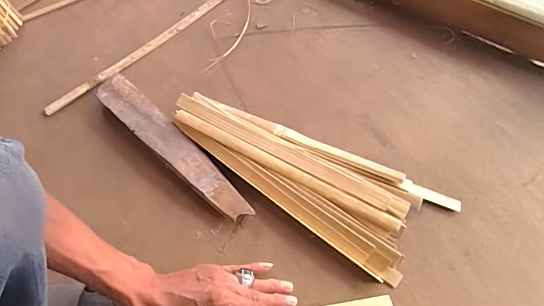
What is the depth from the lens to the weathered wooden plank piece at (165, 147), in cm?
59.5
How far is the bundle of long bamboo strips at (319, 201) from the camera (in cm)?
55.4
